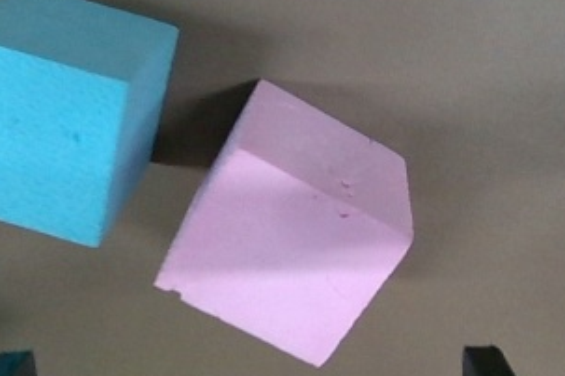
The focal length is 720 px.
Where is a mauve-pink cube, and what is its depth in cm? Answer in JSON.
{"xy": [297, 231], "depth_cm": 22.2}
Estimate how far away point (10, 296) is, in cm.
31.5
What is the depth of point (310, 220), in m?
0.22
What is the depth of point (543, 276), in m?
0.29
